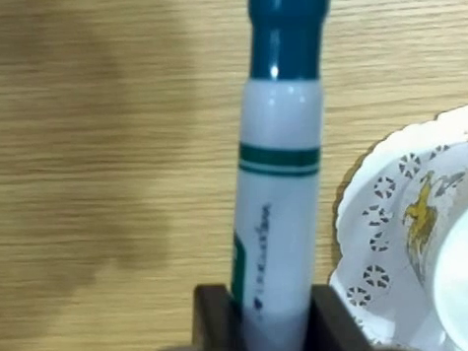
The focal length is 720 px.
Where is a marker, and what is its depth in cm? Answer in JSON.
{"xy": [281, 298], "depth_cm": 15.1}
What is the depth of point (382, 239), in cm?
40.3
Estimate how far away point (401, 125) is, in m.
0.379
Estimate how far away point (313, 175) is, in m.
0.145
